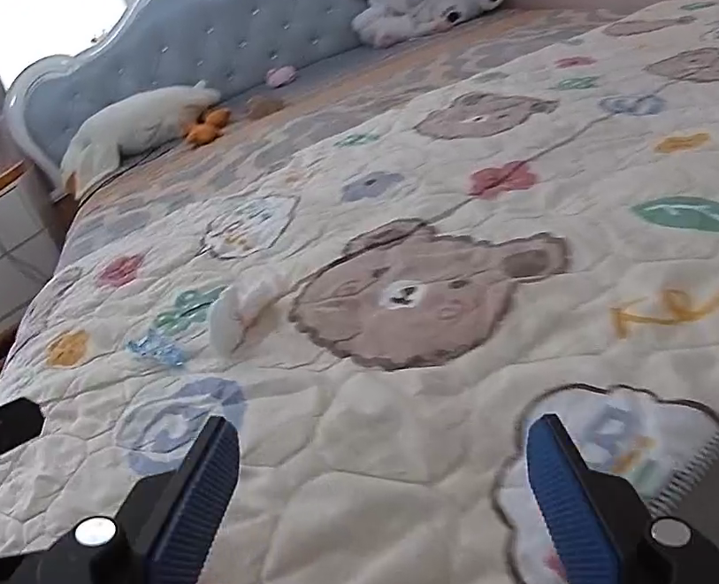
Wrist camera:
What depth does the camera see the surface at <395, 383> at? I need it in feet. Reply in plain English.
The z-distance from the camera to the surface at <395, 383> is 1.2 ft.
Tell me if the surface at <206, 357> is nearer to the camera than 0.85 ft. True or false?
false
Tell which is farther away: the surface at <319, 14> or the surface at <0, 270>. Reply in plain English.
Checking the surface at <319, 14> against the surface at <0, 270>, the farther from the camera turns out to be the surface at <319, 14>.
